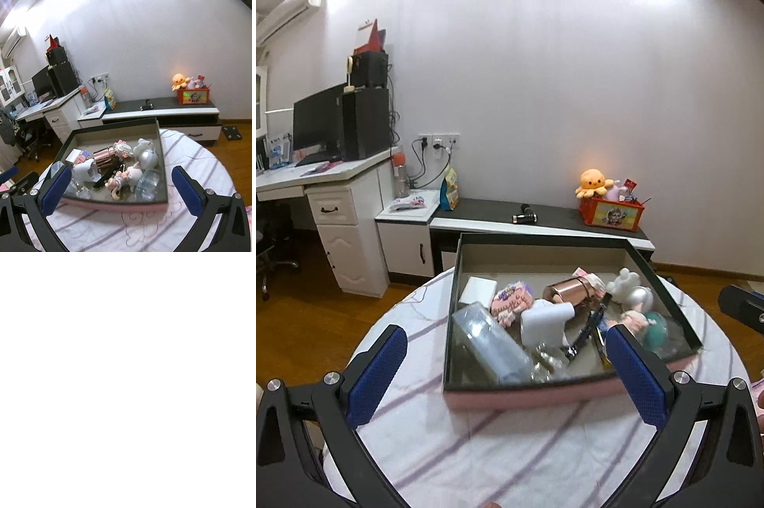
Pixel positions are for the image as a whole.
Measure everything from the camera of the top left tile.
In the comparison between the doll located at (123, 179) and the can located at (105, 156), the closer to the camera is the doll.
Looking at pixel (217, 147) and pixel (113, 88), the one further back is pixel (113, 88).
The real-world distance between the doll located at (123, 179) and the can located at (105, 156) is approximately 3.4 inches.
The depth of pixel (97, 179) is 10.2 inches.
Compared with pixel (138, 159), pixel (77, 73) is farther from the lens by 42.7 inches.
